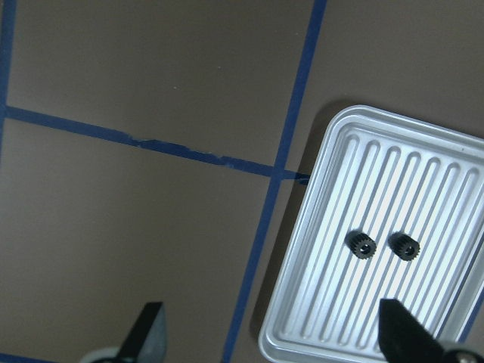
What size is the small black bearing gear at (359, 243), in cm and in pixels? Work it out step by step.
Physical size ≈ 2.8 cm
Edges: (349, 233), (372, 255)
Apparent size = √((372 − 349)² + (255 − 233)²) = 32 px
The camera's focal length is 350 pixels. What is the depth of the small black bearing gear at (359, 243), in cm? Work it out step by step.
Depth = focal length × physical size / apparent size = 350 × 2.8 / 32 = 30.6 cm
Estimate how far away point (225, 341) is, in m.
0.350
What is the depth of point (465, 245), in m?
0.339
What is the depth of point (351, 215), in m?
0.326
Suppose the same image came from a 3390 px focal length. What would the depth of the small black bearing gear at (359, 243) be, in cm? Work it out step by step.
Depth = focal length × physical size / apparent size = 3390 × 2.8 / 32 = 296.6 cm
